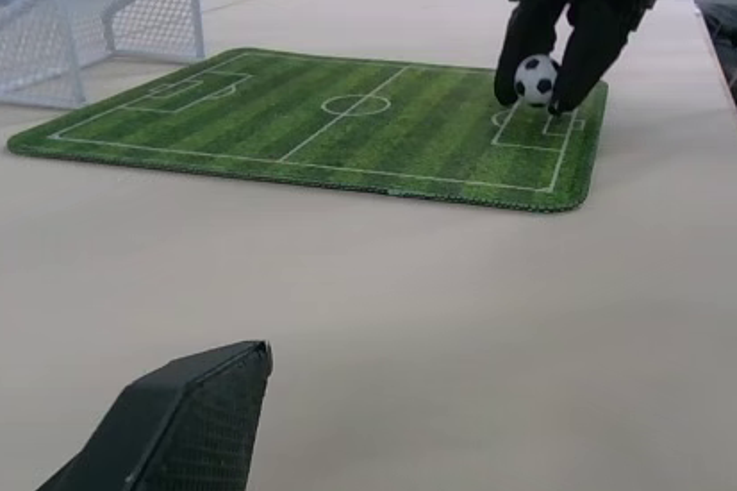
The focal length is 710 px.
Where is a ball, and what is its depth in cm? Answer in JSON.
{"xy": [536, 77], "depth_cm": 31.9}
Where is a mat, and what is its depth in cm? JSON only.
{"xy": [318, 120], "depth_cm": 31.8}
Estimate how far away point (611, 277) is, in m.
0.207
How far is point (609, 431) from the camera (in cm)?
14.9
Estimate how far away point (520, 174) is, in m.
0.269
